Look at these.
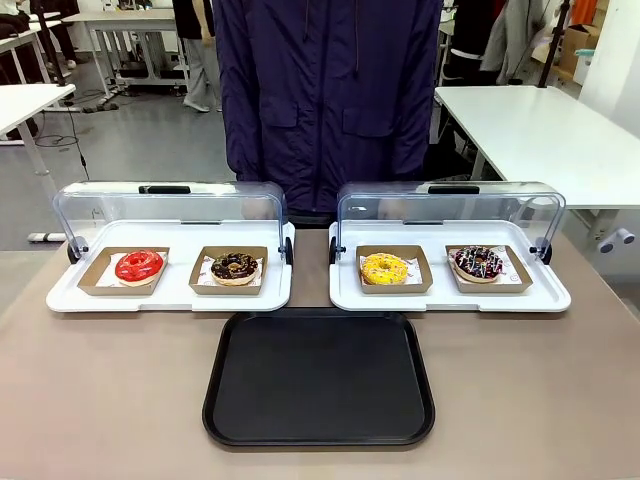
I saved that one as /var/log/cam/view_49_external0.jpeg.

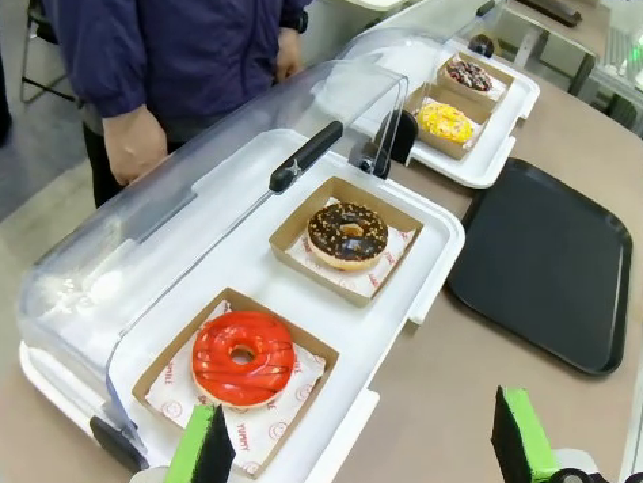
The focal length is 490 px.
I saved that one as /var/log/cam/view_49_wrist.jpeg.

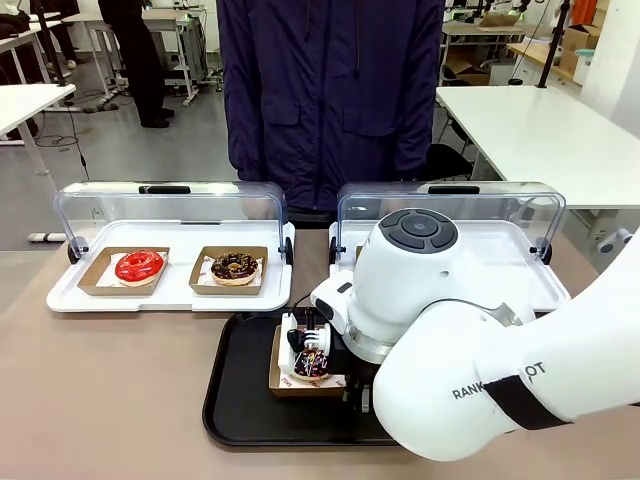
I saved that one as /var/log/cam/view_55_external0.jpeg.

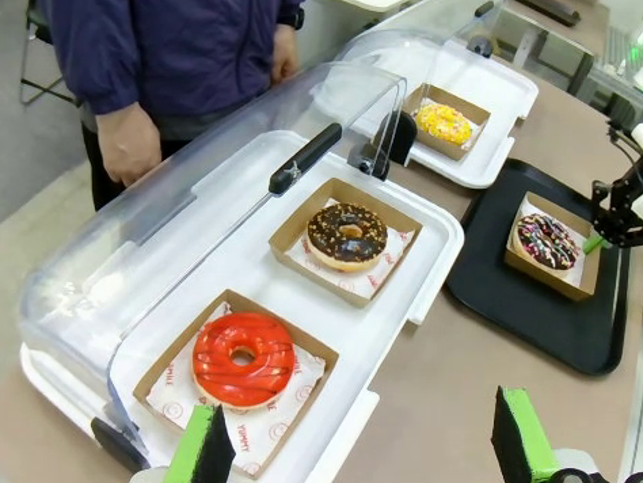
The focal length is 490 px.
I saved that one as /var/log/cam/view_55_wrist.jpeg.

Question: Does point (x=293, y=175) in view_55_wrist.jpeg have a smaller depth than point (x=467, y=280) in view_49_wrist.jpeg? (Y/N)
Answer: Y

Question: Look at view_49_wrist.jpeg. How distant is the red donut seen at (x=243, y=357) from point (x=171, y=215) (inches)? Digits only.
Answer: 5.7

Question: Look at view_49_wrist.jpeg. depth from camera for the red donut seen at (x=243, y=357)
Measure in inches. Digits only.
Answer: 16.9

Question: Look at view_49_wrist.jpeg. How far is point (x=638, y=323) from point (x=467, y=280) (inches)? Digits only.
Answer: 10.8

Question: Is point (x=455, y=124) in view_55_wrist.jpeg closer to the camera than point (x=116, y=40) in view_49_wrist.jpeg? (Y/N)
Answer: N

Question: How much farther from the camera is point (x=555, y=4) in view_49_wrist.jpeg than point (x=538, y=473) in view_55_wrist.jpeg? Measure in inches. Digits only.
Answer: 69.9

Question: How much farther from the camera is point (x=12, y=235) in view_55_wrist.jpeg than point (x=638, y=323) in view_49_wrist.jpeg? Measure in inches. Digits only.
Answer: 37.3

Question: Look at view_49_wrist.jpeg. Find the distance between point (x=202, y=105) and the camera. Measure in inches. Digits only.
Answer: 25.9

